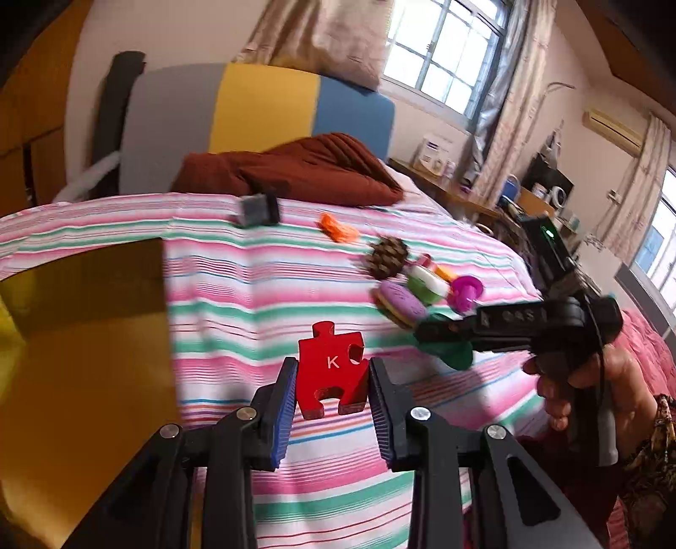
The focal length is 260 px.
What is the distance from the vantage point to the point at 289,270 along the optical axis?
31.0cm

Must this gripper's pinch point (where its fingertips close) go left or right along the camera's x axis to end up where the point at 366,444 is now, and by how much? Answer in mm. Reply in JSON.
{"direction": "right", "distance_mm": 26}

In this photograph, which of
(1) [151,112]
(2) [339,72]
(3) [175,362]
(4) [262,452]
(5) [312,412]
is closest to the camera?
(4) [262,452]

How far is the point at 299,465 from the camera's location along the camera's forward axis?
150 millimetres

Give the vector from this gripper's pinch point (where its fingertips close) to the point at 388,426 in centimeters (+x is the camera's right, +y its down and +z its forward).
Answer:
(1.7, 0.5, -6.0)

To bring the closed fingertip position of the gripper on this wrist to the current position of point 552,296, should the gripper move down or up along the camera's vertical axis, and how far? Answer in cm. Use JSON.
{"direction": "up", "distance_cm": 3.3}

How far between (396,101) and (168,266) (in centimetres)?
145.7

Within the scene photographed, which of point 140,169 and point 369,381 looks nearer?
point 369,381

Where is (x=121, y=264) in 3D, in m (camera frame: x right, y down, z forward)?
(-0.218, -0.032, 0.203)

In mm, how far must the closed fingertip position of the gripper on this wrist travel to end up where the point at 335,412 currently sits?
79

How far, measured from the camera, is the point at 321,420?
0.179 meters

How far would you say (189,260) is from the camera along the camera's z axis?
0.886 ft

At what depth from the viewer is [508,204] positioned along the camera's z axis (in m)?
1.533

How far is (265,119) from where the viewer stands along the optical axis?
0.778 m

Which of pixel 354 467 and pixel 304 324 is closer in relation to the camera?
pixel 354 467

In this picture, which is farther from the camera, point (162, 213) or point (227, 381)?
point (162, 213)

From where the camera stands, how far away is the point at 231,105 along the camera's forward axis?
705 millimetres

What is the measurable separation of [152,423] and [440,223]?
72.8 centimetres

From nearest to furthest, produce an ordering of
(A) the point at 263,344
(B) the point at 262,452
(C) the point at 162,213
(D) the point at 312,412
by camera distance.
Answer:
1. (B) the point at 262,452
2. (D) the point at 312,412
3. (A) the point at 263,344
4. (C) the point at 162,213

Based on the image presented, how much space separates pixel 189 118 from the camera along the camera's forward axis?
671 mm

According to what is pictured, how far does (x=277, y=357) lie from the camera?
0.710ft

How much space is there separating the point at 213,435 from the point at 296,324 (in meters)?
0.186

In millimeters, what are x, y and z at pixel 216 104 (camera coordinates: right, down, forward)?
(-420, -687, 682)

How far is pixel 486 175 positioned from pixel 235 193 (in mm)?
1676

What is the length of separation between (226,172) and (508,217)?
6.151 feet

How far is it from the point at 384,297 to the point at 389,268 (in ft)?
0.193

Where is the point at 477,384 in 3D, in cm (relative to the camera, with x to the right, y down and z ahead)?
(16.2, 10.0, 24.5)
